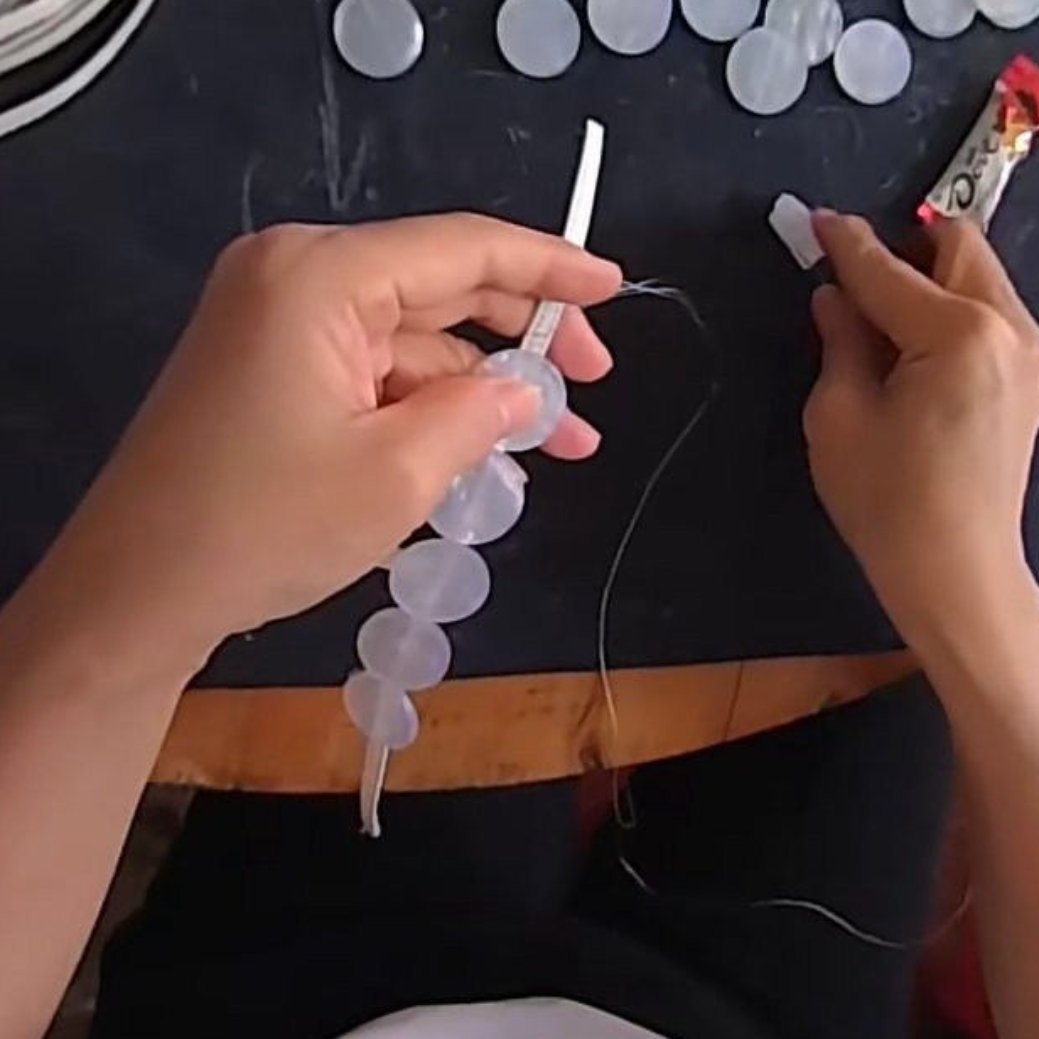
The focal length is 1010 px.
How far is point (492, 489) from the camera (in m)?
0.265
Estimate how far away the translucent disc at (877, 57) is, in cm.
33.2
